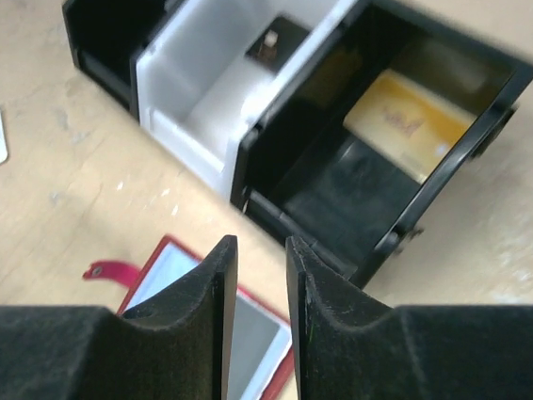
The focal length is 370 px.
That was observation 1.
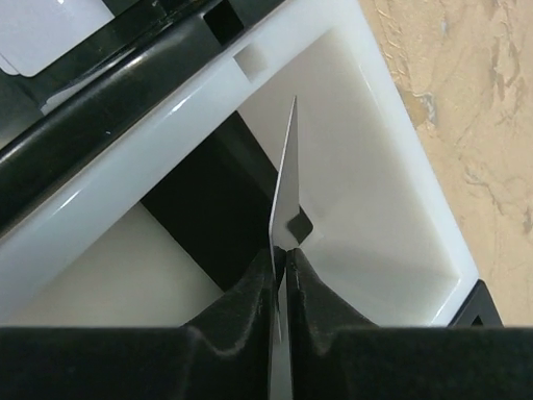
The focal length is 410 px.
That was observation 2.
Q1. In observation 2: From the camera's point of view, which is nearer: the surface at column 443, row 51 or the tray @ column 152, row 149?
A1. The tray @ column 152, row 149, it seems.

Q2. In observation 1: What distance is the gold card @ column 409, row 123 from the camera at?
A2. Roughly 29.6 cm.

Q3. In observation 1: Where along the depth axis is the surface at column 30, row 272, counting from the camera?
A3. Around 38.1 cm.

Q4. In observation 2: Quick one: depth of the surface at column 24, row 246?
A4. Close to 6.9 cm.

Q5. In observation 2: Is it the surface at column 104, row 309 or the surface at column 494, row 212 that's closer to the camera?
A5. I'd say the surface at column 104, row 309.

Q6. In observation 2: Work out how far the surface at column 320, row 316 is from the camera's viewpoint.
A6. 8.3 cm from the camera.

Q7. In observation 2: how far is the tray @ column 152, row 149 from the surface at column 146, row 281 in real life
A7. 9.6 cm or so.

